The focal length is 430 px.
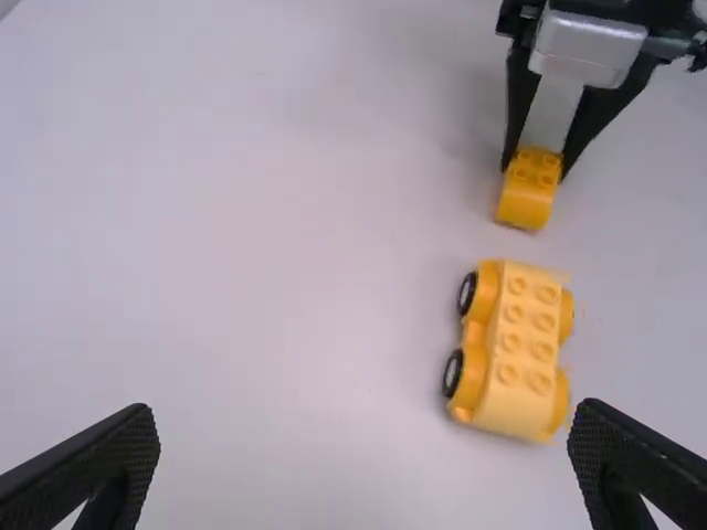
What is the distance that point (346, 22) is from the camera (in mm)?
363

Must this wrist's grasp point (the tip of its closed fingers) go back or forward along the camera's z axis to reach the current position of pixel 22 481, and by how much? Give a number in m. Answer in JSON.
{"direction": "back", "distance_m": 0.033}

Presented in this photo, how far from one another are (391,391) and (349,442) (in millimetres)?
35

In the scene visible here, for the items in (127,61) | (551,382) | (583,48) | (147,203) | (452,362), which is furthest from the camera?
(127,61)

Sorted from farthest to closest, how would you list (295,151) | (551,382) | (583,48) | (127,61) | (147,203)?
(127,61)
(295,151)
(147,203)
(551,382)
(583,48)

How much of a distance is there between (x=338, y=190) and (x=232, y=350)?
0.124 meters

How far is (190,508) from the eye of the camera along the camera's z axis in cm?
20.5

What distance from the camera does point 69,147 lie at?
28.8 centimetres

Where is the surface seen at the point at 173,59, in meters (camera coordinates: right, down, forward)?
(-0.146, -0.162, 0.330)

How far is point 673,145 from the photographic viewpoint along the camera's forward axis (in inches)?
13.18

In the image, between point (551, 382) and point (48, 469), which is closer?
point (48, 469)

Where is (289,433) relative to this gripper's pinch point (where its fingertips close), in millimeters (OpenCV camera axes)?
(-38, 51, 128)

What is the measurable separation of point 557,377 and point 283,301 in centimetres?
15.2

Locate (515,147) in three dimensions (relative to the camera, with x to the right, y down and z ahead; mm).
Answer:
(99, -79, 280)

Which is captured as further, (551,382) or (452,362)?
(452,362)

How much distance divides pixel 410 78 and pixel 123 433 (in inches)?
12.90

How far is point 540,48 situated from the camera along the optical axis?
19.2cm

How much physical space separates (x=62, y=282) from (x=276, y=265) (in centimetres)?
12.3

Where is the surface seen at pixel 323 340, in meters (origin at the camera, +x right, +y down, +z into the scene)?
(-0.023, 0.041, 0.245)

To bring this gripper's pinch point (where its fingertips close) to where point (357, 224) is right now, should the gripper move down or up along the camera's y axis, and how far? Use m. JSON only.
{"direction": "up", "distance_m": 0.063}

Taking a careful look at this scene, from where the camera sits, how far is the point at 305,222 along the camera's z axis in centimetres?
27.7

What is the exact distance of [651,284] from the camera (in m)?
0.280

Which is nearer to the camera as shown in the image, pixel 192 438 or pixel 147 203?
pixel 192 438

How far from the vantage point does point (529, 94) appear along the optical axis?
0.255 metres

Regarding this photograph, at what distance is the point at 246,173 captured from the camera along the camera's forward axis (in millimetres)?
290

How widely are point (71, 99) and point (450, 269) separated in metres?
0.292

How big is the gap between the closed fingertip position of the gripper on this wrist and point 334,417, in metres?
0.141
